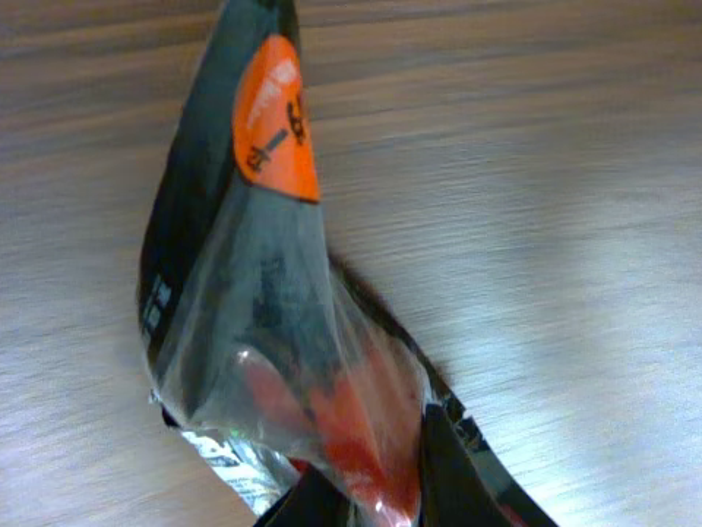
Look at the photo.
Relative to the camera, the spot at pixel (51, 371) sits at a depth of 101 millimeters.
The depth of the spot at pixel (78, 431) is 109 millimeters.
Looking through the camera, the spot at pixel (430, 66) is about 85 millimeters away.
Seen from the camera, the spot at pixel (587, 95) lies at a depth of 93 millimeters.
